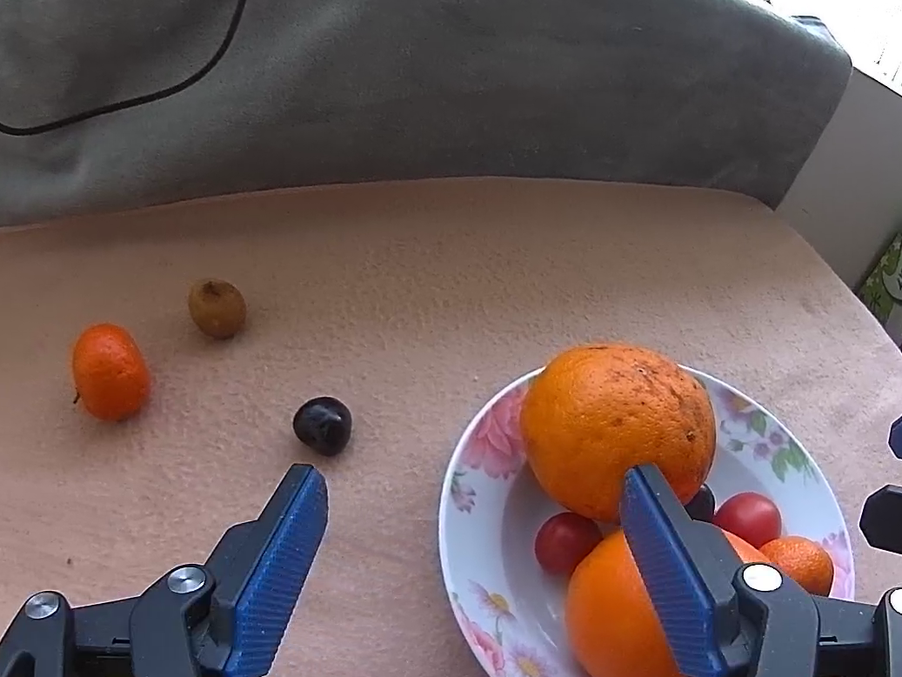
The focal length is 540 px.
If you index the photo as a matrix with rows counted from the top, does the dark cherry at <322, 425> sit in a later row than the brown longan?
yes
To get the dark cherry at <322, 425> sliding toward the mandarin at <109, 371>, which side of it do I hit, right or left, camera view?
right
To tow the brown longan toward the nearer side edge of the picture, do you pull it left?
yes
